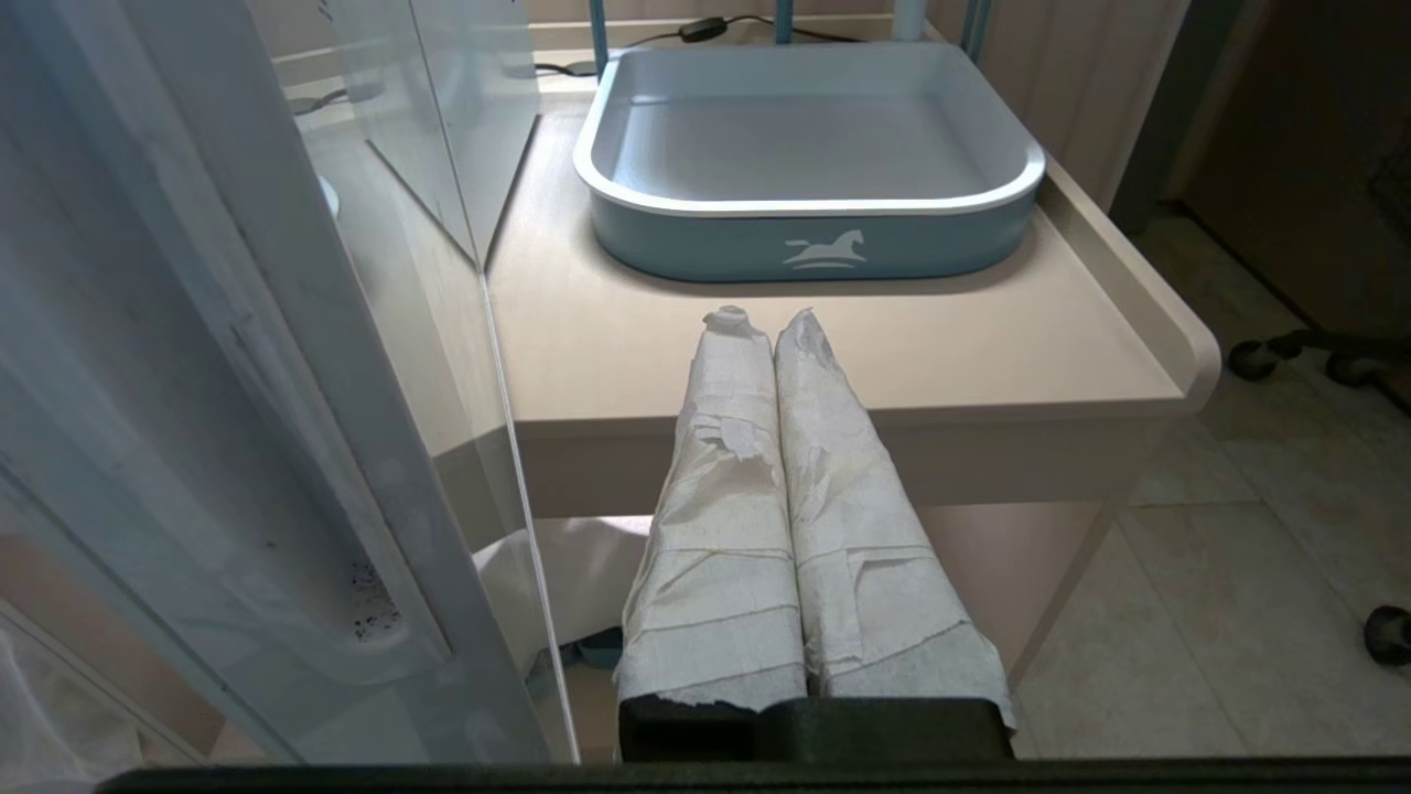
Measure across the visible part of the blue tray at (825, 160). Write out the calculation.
Real size ~ 34.0 cm
Endpoints: (576, 171), (1043, 152)
Apparent size = sqrt((1043 - 576)**2 + (171 - 152)**2) = 467 px
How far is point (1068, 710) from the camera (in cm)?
116.4
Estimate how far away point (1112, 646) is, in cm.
123.9
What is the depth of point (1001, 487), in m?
0.474
